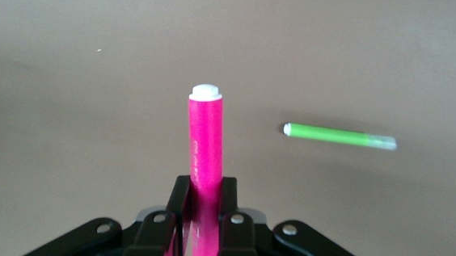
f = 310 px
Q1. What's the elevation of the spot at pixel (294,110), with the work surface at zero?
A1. Its height is 0.000 m.

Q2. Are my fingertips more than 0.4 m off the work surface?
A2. no

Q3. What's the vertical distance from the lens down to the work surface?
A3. It's 0.375 m up.

